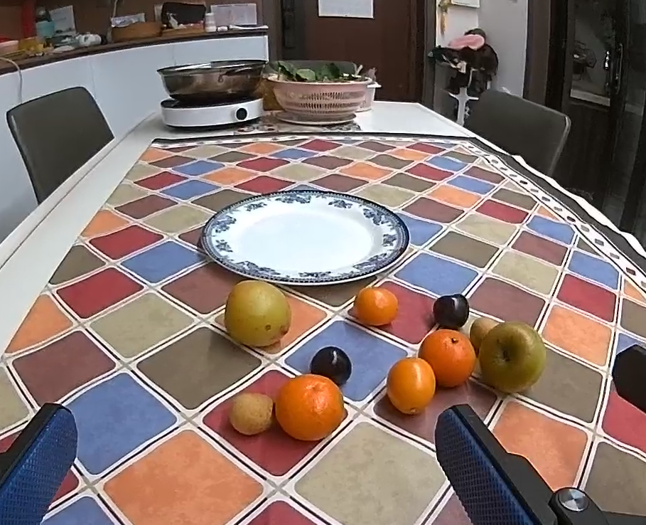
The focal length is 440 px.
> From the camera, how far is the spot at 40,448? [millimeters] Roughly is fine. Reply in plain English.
The spot at 40,448 sits 76 mm from the camera.
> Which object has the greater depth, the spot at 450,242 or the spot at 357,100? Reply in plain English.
Between the spot at 450,242 and the spot at 357,100, the one lying at greater depth is the spot at 357,100.
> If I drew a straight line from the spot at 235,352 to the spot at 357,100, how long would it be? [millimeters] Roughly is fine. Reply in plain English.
A straight line from the spot at 235,352 to the spot at 357,100 would be 784 mm long.
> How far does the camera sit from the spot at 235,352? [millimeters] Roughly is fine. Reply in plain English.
Along the camera's viewing axis, the spot at 235,352 is 311 mm out.
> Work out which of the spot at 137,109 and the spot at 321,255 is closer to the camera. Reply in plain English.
Between the spot at 137,109 and the spot at 321,255, the one that comes first in depth is the spot at 321,255.
